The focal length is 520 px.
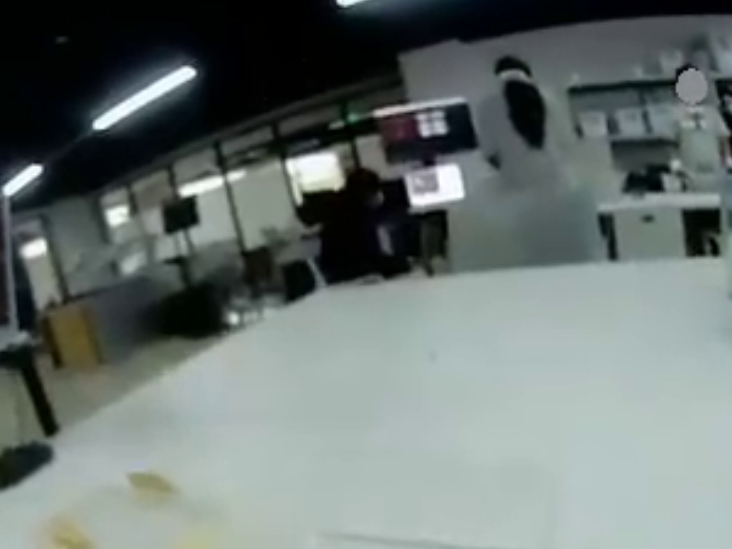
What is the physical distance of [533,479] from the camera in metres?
0.341

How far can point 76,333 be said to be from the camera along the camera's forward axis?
4299 millimetres

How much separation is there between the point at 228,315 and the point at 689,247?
12.830 ft

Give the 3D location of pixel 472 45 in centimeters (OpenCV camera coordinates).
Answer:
(119.6, -248.2, 509.9)

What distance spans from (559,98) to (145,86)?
400.6 centimetres

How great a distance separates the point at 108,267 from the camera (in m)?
4.755

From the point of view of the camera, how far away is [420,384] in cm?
57.6

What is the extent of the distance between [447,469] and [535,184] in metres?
2.288

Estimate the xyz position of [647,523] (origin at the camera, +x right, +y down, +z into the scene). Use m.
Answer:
(0.183, 0.139, 0.261)

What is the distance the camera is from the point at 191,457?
1.585 feet

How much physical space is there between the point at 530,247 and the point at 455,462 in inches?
72.42

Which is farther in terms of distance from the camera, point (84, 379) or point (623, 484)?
point (84, 379)

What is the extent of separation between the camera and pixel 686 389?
0.422m

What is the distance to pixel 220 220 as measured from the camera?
519.8 cm

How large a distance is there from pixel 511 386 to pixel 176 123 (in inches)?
212.43

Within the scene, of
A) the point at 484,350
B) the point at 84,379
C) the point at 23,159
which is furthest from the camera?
the point at 23,159

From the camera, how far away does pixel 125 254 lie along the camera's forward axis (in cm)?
481.4

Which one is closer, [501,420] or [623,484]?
[623,484]

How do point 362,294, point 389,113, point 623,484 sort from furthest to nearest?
point 389,113, point 362,294, point 623,484

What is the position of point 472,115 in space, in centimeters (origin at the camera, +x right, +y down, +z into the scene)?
(72.2, -106.9, 329.8)

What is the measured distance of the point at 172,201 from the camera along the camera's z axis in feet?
15.526

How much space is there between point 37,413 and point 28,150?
15.883ft

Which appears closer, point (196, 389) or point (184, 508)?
point (184, 508)
